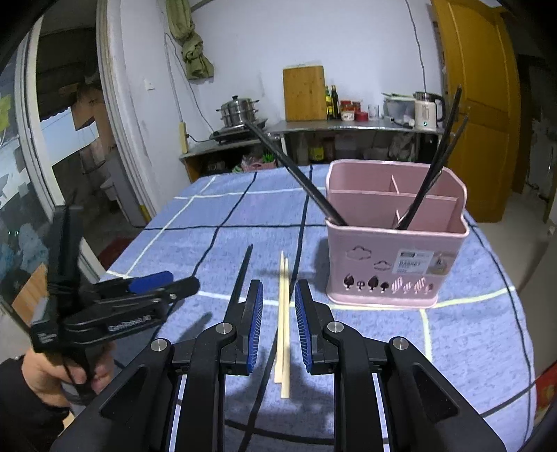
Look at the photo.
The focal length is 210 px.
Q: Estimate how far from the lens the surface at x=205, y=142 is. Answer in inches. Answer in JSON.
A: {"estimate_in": 58.9}
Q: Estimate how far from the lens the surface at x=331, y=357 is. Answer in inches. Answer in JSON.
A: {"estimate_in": 2.6}
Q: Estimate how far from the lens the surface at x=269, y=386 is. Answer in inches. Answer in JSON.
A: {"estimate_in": 6.8}
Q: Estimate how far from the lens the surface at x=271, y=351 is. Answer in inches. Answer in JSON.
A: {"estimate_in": 8.0}
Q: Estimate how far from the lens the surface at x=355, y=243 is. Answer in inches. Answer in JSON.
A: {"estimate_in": 7.3}
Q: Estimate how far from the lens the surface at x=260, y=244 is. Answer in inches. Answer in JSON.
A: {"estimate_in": 14.0}
